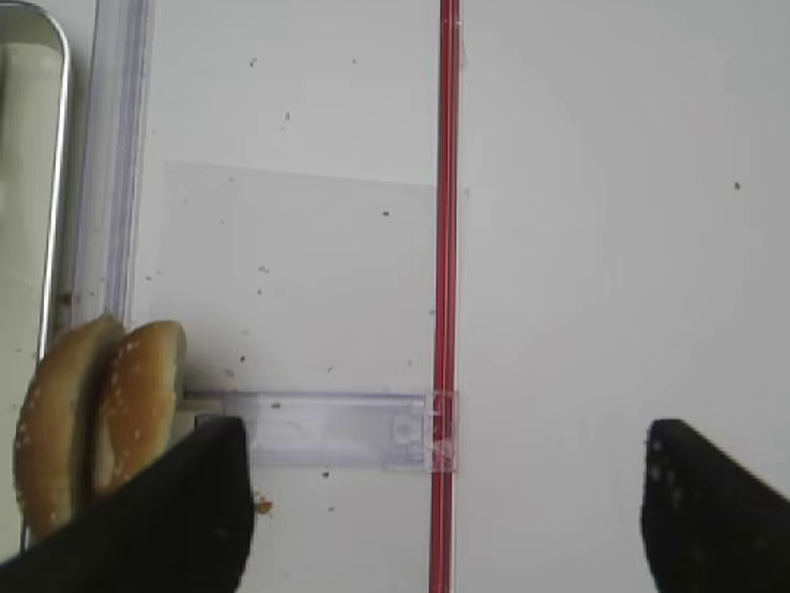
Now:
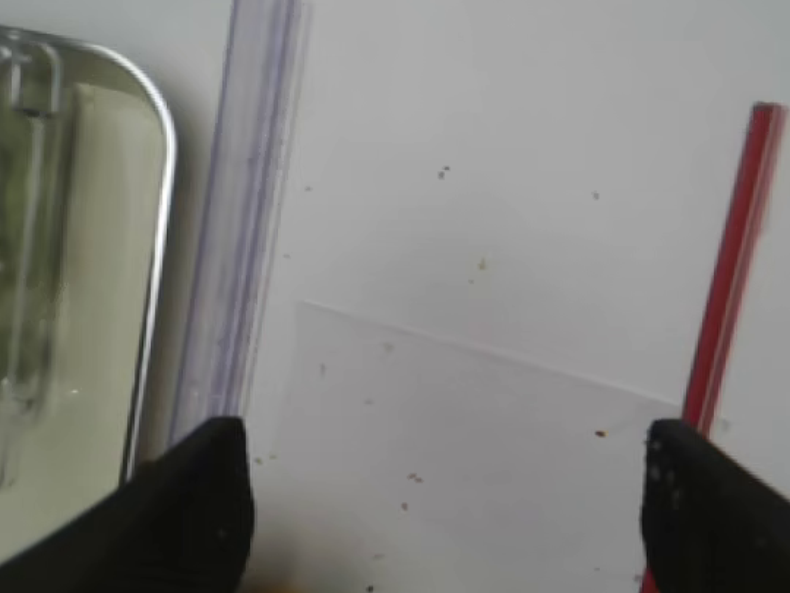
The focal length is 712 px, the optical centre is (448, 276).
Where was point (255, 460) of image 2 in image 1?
[146, 278]
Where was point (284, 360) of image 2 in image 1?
[160, 203]
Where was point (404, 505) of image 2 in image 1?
[259, 291]
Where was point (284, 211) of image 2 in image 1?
[148, 103]
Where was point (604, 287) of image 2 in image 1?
[372, 118]
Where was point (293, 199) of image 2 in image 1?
[153, 95]
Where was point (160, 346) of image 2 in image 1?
[70, 207]
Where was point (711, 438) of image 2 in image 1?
[463, 205]
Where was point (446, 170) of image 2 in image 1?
[255, 61]
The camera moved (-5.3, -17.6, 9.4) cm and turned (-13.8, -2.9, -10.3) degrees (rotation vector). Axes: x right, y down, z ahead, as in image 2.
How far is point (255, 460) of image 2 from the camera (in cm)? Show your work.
In image 1: (146, 278)
Lens distortion: small
Corrected for the turn = (146, 278) rotated by (13.8, 2.9, 10.3) degrees = (197, 53)
Parallax in y = 53 - 460 = -407 px
Pixels from centre = 53 - 276 = -223 px
Depth = (focal length * move down - pixels from centre * move ahead) / parallax = (712 * (-17.6) - (-223) * 9.4) / (-407) = (-12531.2 - (-2096.2)) / (-407) = -10435 / (-407) = 25.6 cm
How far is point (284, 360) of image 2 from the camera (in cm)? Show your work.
In image 1: (160, 203)
Lens distortion: small
Corrected for the turn = (160, 203) rotated by (13.8, 2.9, 10.3) degrees = (218, -25)
Parallax in y = -25 - 360 = -385 px
Pixels from centre = -25 - 276 = -301 px
Depth = (focal length * move down - pixels from centre * move ahead) / parallax = (712 * (-17.6) - (-301) * 9.4) / (-385) = (-12531.2 - (-2829.4)) / (-385) = -9701.8 / (-385) = 25.2 cm
